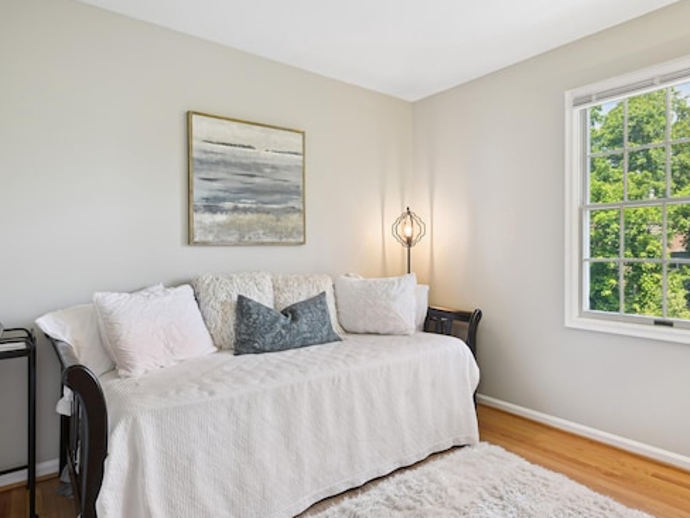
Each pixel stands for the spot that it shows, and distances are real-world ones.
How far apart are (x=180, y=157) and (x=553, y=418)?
3.06 metres

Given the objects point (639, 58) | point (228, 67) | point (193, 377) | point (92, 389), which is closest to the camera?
point (92, 389)

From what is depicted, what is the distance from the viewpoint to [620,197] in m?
2.81

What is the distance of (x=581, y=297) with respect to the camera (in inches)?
116

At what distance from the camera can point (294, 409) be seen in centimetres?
209

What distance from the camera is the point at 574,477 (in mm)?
2367

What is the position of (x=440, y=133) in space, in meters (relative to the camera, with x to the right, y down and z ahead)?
(0.83, -1.09, 3.85)

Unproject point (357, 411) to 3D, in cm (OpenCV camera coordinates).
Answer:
(6, 78, 231)

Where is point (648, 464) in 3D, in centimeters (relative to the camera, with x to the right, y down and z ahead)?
(173, 117, 251)

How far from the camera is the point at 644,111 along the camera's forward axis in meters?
2.66

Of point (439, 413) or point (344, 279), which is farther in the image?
point (344, 279)

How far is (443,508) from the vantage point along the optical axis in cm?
205

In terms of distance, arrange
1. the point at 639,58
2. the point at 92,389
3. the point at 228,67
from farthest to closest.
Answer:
the point at 228,67, the point at 639,58, the point at 92,389

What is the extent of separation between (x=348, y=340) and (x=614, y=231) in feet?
6.09

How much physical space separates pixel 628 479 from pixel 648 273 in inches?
46.5

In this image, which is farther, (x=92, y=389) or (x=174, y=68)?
(x=174, y=68)

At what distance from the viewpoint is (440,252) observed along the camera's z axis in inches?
152

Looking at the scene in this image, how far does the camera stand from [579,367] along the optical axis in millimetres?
2923

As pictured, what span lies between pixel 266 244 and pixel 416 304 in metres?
1.19

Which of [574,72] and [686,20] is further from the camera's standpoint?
[574,72]

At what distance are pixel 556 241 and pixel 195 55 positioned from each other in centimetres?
272

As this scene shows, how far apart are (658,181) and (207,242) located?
9.29ft

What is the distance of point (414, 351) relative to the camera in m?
2.65
